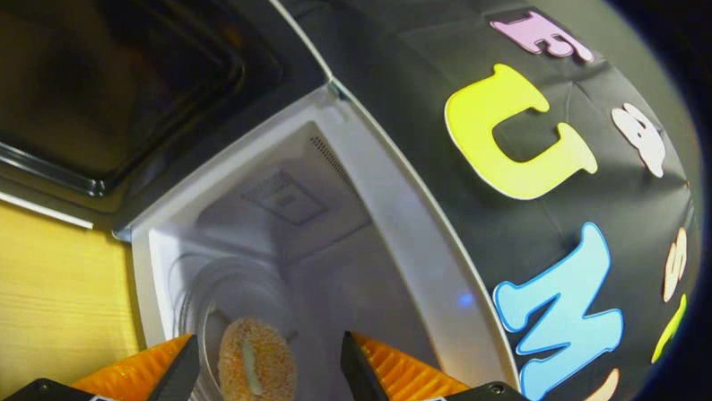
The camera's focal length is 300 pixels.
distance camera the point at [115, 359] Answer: Around 12.5cm.
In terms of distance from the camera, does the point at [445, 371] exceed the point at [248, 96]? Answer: No.
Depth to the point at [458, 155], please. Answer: Around 56.9cm.
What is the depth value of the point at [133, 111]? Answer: Around 13.2cm.
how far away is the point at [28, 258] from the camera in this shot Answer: Around 9.6cm.
